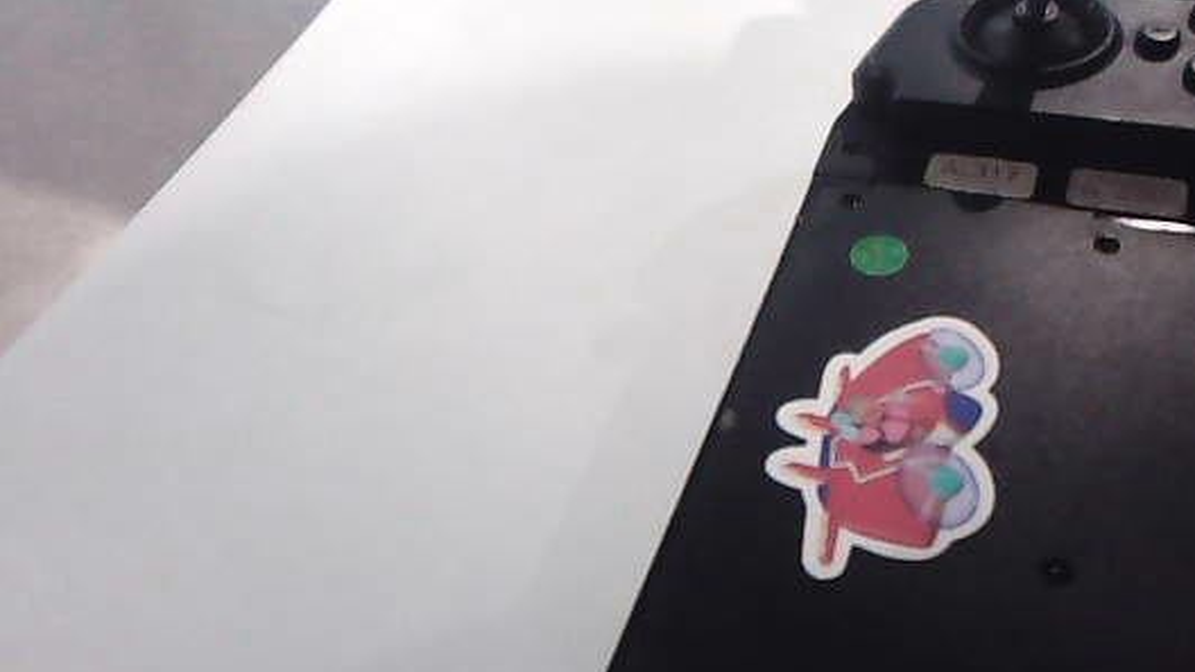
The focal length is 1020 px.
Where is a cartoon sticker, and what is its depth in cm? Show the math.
Pixel: (890, 474)
Opposite edges: (795, 488), (996, 411)
Size in pixels = sqrt((996 - 795)^2 + (488 - 411)^2) = 215 px
True size ≈ 3.4 cm
Distance from the camera = focal length * true size / size in pixels = 1020 * 3.4 / 215 = 16.1 cm
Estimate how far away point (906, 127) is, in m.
0.200
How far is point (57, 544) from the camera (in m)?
0.175
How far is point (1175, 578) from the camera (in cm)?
14.1
